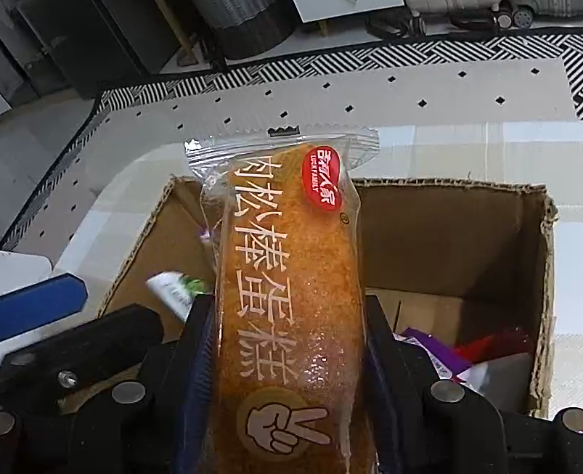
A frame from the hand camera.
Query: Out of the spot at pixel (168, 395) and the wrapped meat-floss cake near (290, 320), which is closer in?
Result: spot at pixel (168, 395)
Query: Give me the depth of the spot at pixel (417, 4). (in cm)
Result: 145.6
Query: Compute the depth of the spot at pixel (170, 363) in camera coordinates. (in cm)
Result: 8.8
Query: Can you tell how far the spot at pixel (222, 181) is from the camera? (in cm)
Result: 12.5
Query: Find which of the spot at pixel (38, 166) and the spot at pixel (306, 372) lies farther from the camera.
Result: spot at pixel (38, 166)
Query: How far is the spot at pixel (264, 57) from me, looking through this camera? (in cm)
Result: 181.5
